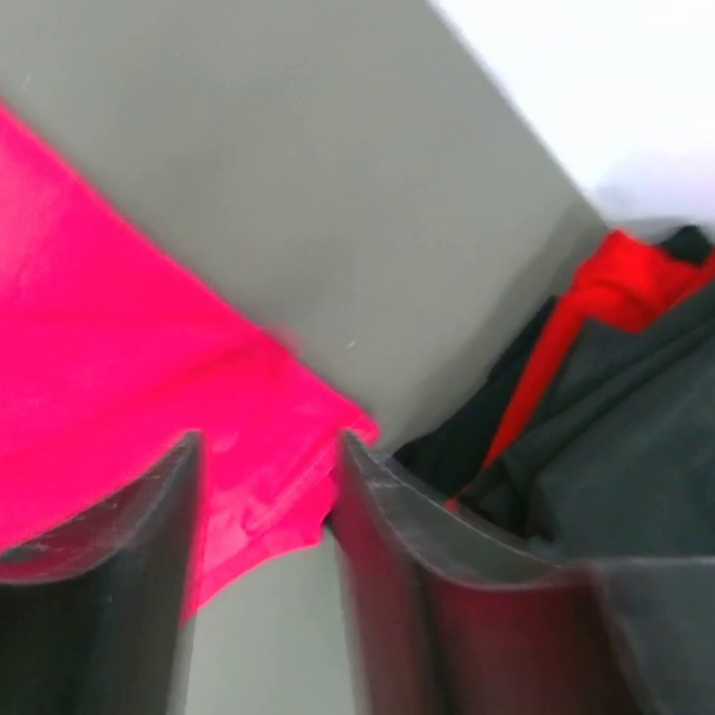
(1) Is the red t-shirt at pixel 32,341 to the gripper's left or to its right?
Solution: left
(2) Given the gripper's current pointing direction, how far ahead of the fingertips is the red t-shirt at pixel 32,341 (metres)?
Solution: approximately 0.077 metres
